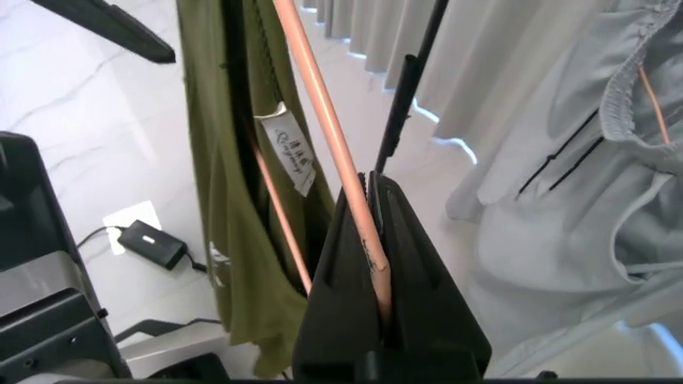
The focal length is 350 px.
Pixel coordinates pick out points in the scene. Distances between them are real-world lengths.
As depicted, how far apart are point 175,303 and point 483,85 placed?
4.488 feet

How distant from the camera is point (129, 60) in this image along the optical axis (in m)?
1.708

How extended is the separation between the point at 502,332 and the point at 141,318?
0.978 m

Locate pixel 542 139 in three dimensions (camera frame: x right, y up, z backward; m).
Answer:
(0.358, 0.090, -0.611)

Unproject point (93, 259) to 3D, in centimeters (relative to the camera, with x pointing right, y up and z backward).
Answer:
(-80.2, -22.7, -110.3)

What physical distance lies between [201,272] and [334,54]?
1.345 metres

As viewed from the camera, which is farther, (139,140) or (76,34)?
(76,34)

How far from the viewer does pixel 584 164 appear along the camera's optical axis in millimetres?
472

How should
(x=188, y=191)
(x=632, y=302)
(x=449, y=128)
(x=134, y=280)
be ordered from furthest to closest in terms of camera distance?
1. (x=449, y=128)
2. (x=188, y=191)
3. (x=134, y=280)
4. (x=632, y=302)

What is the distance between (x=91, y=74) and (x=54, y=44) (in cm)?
31.0

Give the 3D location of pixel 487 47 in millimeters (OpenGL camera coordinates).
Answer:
(538, 525, -1270)

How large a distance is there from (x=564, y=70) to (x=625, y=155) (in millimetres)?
239

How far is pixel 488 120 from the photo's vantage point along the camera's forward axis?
4.747 ft

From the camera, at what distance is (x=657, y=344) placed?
118.1cm

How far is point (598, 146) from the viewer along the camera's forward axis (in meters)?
0.447

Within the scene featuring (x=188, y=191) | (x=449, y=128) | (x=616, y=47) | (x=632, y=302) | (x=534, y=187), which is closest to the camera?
(x=632, y=302)

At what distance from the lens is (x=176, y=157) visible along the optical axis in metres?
1.400

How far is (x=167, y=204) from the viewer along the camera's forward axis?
1.266 metres

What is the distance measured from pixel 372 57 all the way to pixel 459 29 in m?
0.527

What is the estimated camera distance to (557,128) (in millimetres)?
574

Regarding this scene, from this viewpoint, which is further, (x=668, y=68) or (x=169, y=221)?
(x=169, y=221)

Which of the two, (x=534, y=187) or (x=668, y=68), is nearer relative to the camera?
(x=668, y=68)

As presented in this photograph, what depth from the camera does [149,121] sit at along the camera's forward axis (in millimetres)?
1490
